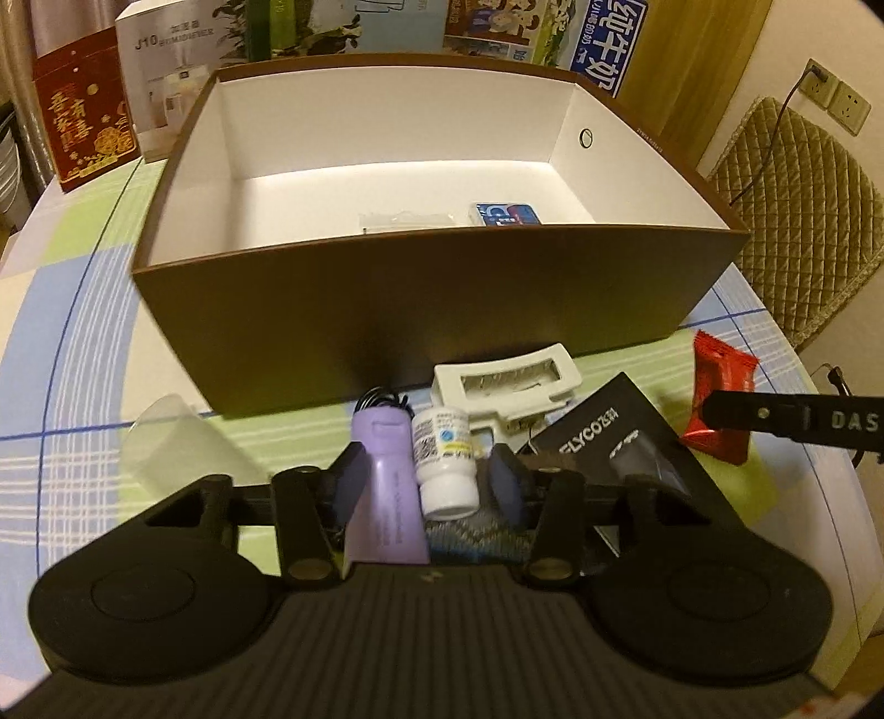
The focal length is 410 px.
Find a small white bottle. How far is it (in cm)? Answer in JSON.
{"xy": [440, 430], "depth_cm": 17.8}
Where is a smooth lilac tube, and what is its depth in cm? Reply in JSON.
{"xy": [385, 530], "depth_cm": 16.1}
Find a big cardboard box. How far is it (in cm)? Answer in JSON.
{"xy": [259, 273], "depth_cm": 13.6}
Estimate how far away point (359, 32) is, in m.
0.318
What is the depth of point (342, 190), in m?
0.341
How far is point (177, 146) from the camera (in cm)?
17.3
